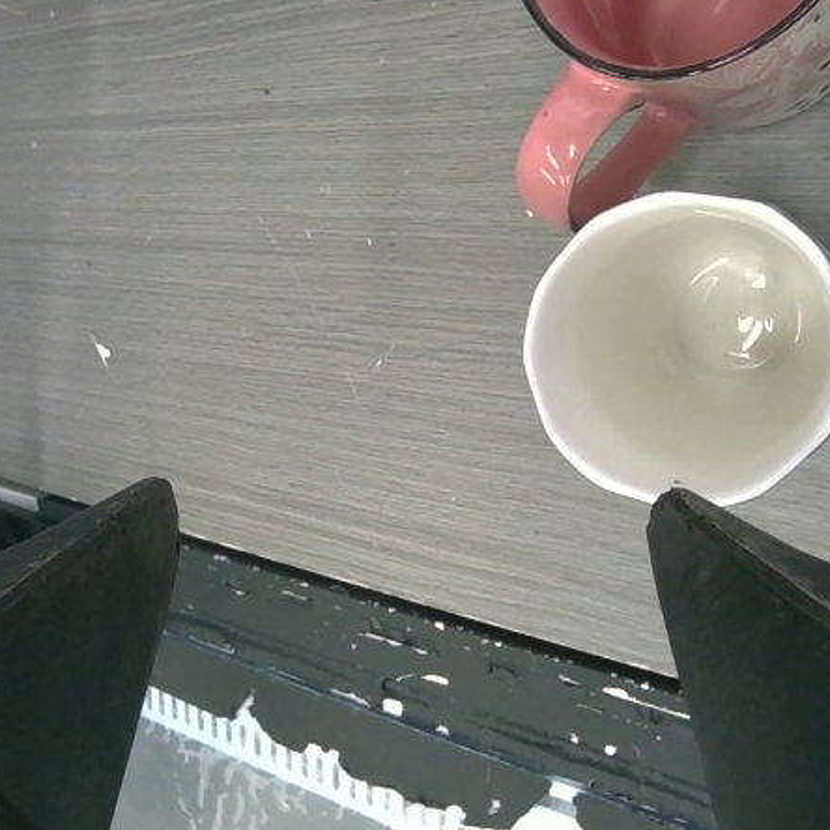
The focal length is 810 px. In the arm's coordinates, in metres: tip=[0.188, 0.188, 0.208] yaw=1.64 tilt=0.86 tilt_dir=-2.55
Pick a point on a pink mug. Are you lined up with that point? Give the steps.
Pink mug: pixel (782, 28)
Where the gripper would land if lowered straight down: (573, 429)
Error right in the image: about 0.050 m
Error up in the image: about 0.095 m
Image right, in the arm's axes = (cos(yaw), sin(yaw)) = (cos(1.64), sin(1.64)) = (-0.069, 0.998)
Image up, in the arm's axes = (-sin(yaw), cos(yaw)) = (-0.998, -0.069)
Move = error right * image right + error up * image up = 0.050 * (-0.069, 0.998) + 0.095 * (-0.998, -0.069) = (-0.098, 0.043) m
New position = tip + move = (0.188, 0.188) + (-0.098, 0.043) = (0.090, 0.231) m
Distance to move = sqrt((-0.098)^2 + 0.043^2) = 0.107 m
Lined up (within 0.02 m)? 0.107 >= 0.02, so no
